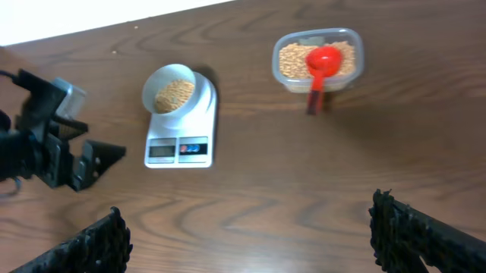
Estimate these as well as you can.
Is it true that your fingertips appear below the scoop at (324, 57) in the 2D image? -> Yes.
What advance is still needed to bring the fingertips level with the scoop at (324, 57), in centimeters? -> 41.0 cm.
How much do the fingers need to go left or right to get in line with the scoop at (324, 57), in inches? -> Probably 6.1 in to the right.
